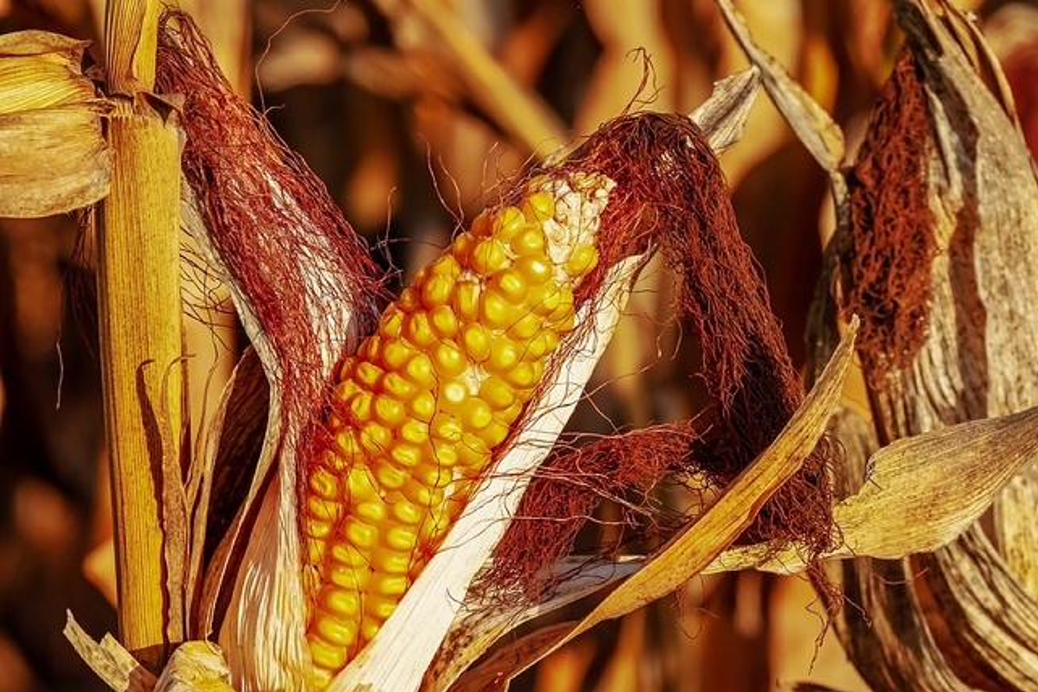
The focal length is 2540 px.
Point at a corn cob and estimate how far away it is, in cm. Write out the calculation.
Position in the image: (435, 406)
Edge pixels: (312, 683), (574, 173)
Apparent size = sqrt((574 - 312)^2 + (683 - 173)^2) = 573 px
Actual size: about 16.0 cm
Depth = focal length * actual size / apparent size = 2540 * 16.0 / 573 = 70.9 cm
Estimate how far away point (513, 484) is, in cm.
74.1
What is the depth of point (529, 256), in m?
0.70
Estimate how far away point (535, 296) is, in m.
0.70
